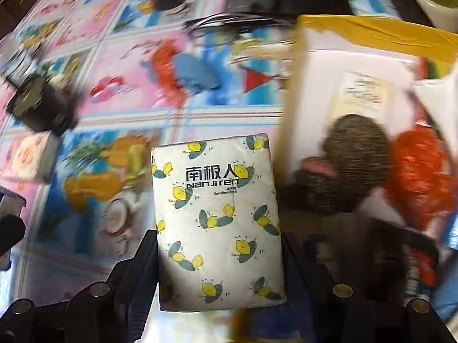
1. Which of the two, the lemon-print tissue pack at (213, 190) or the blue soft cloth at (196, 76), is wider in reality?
The lemon-print tissue pack.
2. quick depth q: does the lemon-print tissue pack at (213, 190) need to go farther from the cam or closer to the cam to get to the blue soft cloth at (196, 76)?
Farther.
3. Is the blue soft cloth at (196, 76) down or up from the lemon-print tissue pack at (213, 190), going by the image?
Up.
